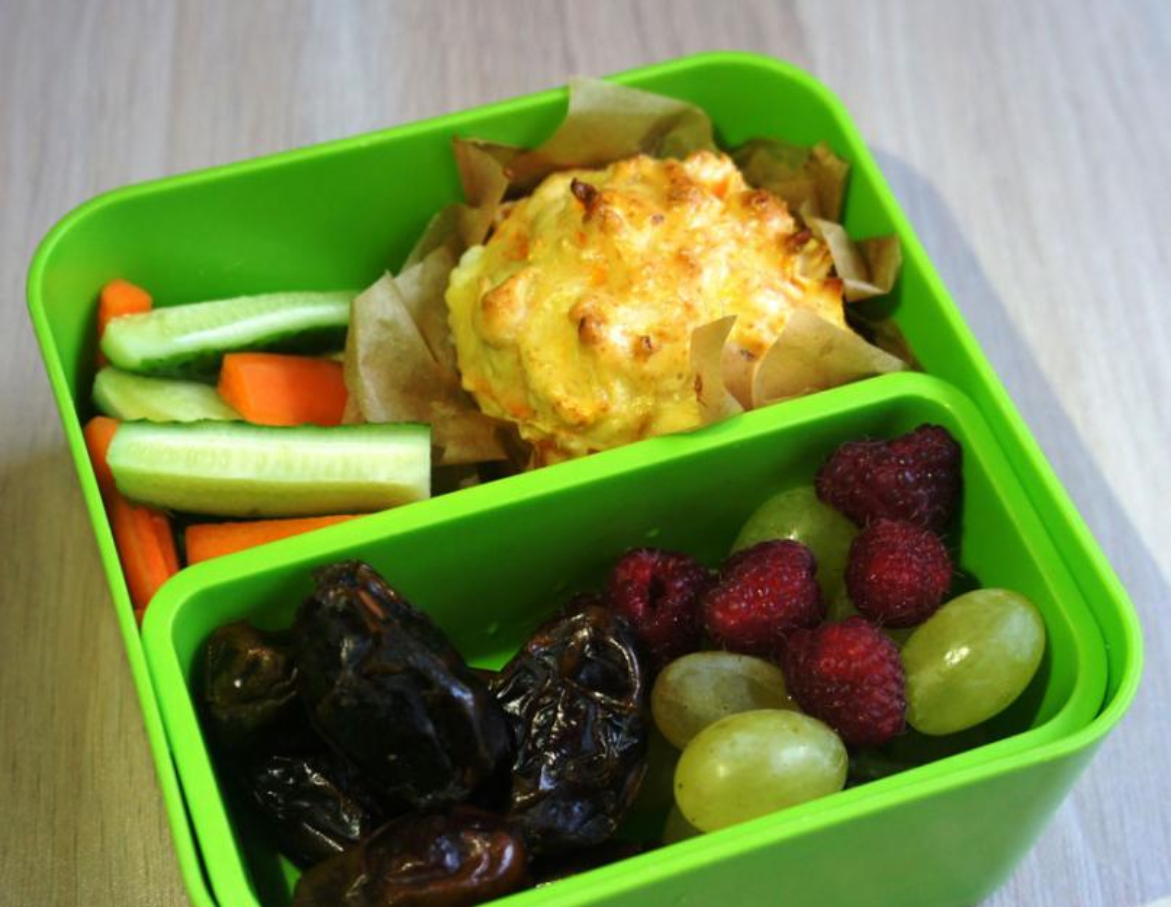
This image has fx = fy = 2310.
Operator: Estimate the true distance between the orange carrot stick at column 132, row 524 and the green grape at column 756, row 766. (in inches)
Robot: 4.7 in
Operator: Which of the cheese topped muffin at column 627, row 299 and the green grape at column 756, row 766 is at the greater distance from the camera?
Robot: the cheese topped muffin
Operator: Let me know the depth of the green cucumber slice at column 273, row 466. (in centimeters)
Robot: 38.1 cm
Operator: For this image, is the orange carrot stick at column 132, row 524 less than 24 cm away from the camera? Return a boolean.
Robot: false
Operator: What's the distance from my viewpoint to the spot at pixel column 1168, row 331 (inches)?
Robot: 17.4 in
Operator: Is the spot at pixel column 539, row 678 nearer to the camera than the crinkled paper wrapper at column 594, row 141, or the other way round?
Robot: the spot at pixel column 539, row 678
